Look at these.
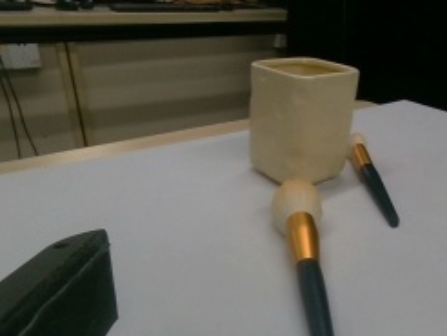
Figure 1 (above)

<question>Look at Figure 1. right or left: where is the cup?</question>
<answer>right</answer>
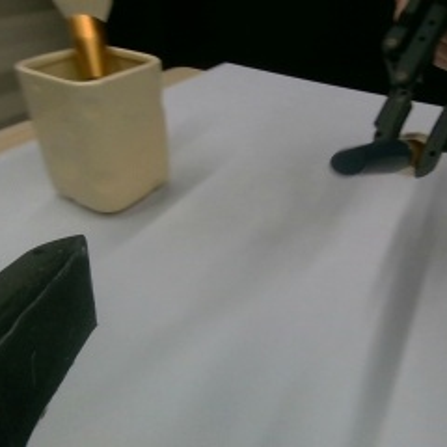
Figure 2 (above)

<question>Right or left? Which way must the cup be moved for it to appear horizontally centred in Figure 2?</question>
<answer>right</answer>
